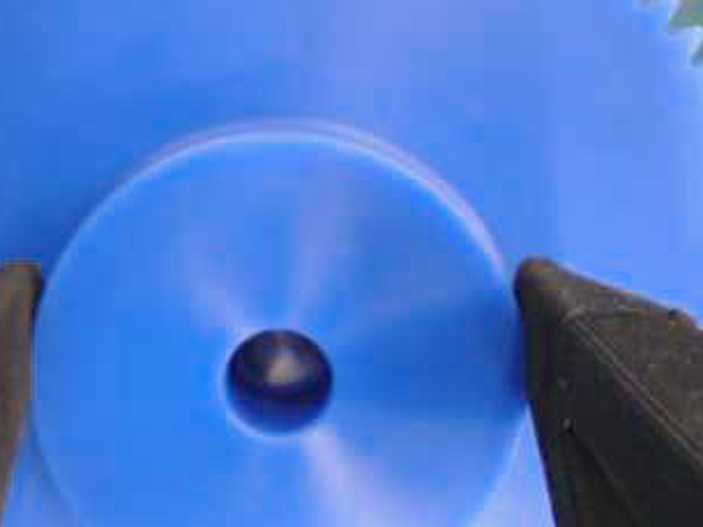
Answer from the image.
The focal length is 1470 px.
I need to know which is nearer the camera, the spot at x=658, y=360 or the spot at x=210, y=459.
1: the spot at x=210, y=459
2: the spot at x=658, y=360
Answer: 2
distance from camera to the spot at x=104, y=507?
1: 0.28 m
2: 0.17 m
3: 0.10 m
Answer: 2
Estimate the distance between the camera and the spot at x=581, y=509.
1: 0.31 m
2: 0.14 m
Answer: 2
